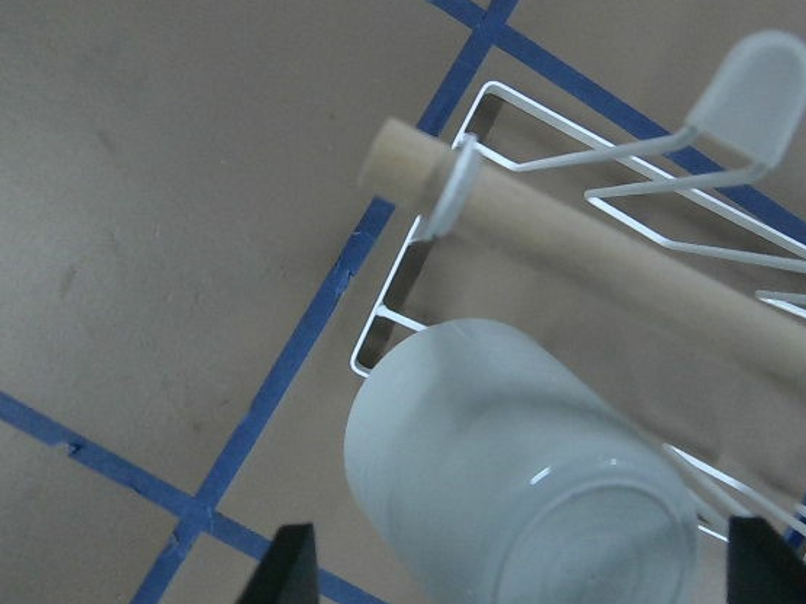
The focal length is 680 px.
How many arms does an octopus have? Eight arms
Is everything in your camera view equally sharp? No, the parts nearest the camera, such as the top of the rack, look blurry while the surface below is sharper.
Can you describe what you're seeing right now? I see a pale, rounded cup-like object beside a white wire rack with a wooden rod across it, on a brownish surface marked with crossing lines of blue tape.
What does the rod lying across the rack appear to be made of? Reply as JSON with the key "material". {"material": "wood"}
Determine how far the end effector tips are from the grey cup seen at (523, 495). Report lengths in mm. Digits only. 34
